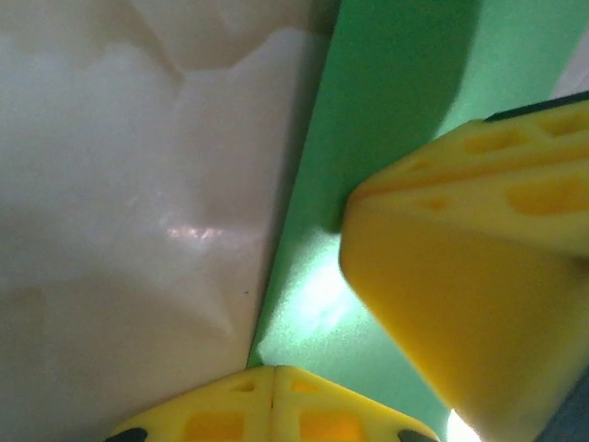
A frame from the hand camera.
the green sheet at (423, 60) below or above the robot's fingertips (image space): above
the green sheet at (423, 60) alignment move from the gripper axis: right: 1.2 inches; up: 2.7 inches
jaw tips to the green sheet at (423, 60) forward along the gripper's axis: 0.9 inches
